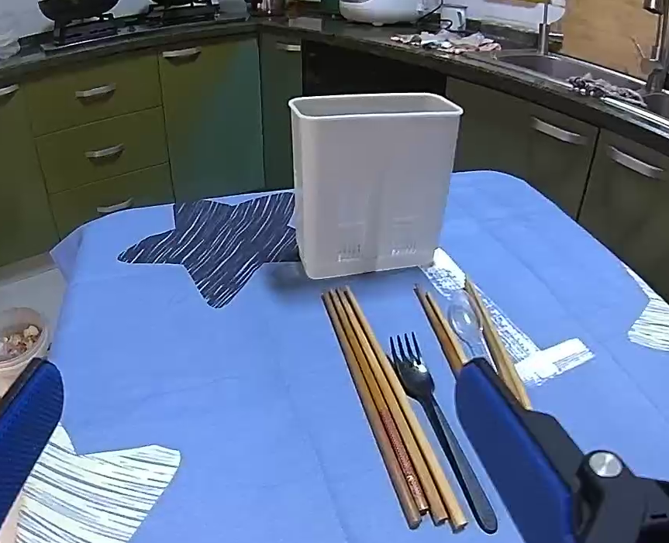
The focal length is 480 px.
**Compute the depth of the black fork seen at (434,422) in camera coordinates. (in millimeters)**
Somewhere near 319mm.

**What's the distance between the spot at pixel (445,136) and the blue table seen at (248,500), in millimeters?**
318mm or so.

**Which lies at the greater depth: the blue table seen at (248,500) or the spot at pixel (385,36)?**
The spot at pixel (385,36), by depth.

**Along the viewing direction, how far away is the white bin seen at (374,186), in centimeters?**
I'd estimate 40.3cm.

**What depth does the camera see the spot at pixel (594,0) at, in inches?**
That's 43.4in.

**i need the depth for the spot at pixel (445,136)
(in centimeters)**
About 39.1cm.

